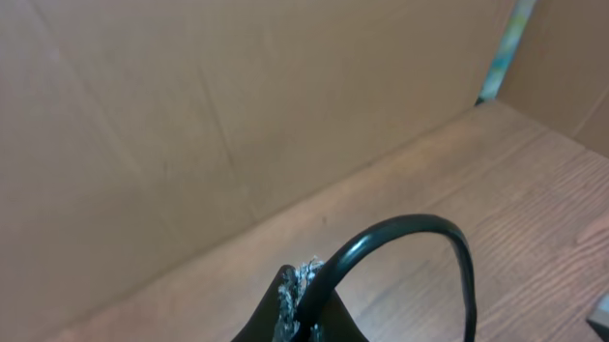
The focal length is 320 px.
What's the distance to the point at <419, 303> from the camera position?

0.529 metres or so.

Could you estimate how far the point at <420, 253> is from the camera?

The depth is 0.589 metres.

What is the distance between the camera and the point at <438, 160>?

Maybe 0.738 metres.

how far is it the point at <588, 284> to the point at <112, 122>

The distance is about 0.780 metres.

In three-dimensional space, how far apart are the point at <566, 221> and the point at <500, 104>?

Roughly 0.374 metres.

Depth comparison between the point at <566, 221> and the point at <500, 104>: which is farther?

The point at <500, 104>.

